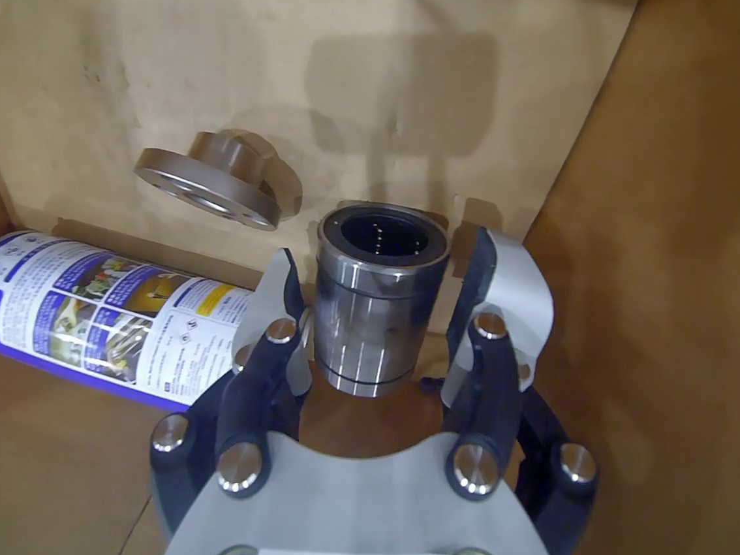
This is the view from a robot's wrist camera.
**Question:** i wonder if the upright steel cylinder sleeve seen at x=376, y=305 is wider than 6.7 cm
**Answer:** nope

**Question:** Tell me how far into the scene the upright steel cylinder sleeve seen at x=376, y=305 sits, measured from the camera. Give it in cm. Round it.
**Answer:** 11 cm

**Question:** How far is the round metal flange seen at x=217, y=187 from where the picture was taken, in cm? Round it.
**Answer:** 11 cm

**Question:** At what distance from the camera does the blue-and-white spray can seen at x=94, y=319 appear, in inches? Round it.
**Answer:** 5 in

